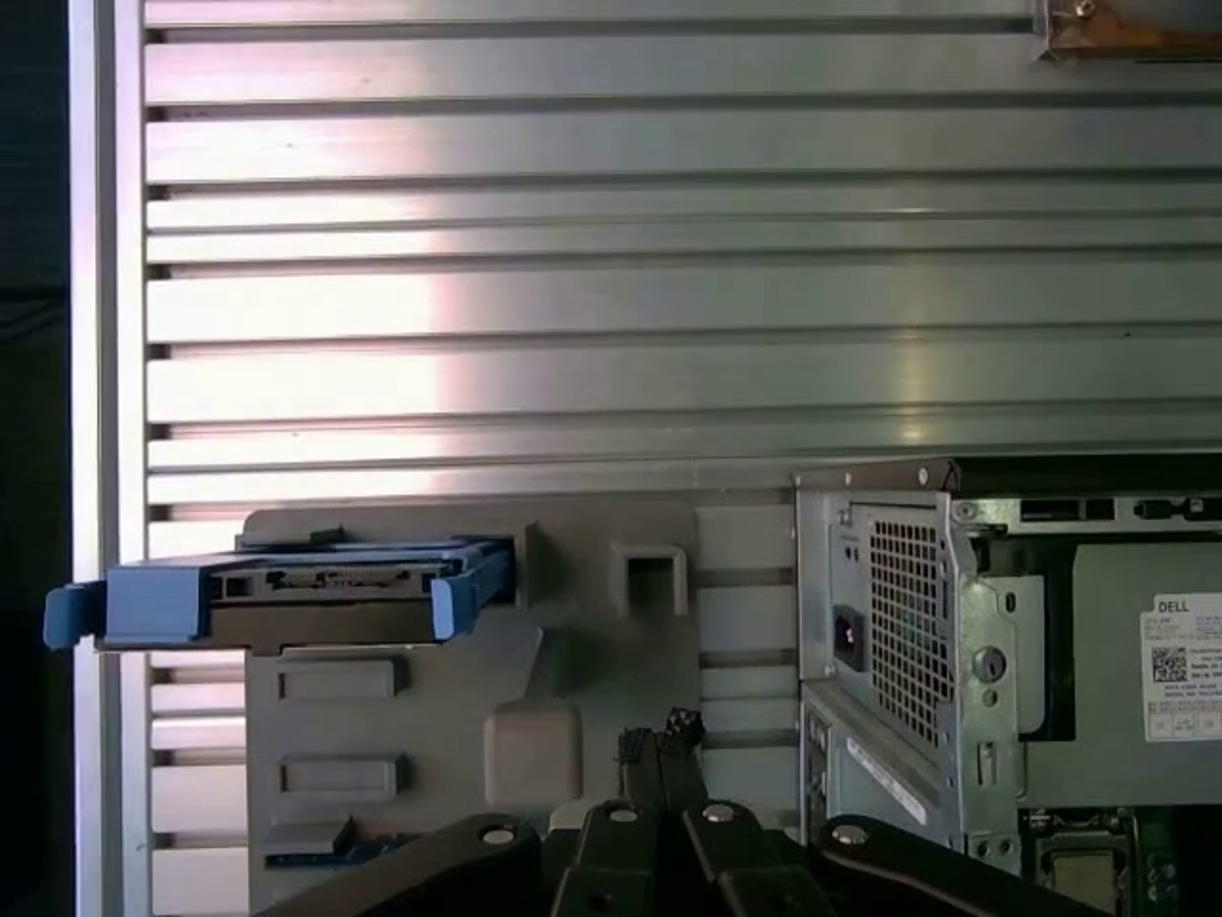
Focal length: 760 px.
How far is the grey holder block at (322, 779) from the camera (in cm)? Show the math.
Physical size ~ 5.8 cm
Edges: (279, 779), (401, 779)
Apparent size = 401 - 279 = 122 px
Depth = focal length * physical size / apparent size = 760 * 5.8 / 122 = 36.1 cm
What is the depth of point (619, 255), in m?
0.376
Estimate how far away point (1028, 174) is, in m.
0.382
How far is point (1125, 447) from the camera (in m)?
0.379
